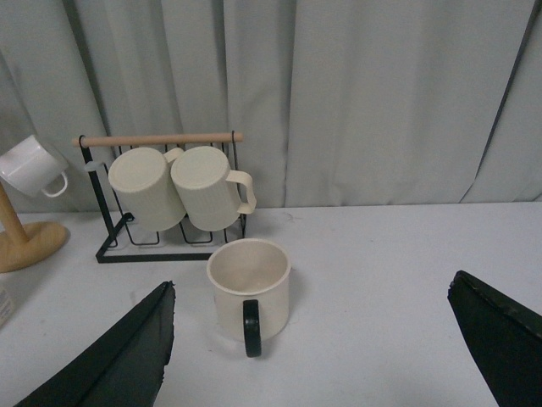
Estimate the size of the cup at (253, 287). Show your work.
Actual size ≈ 11.9 cm
Edges: (242, 239), (265, 339)
Apparent size = √((265 − 242)² + (339 − 239)²) = 103 px
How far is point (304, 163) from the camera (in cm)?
57.5
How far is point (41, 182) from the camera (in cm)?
49.8
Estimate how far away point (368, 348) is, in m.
0.38
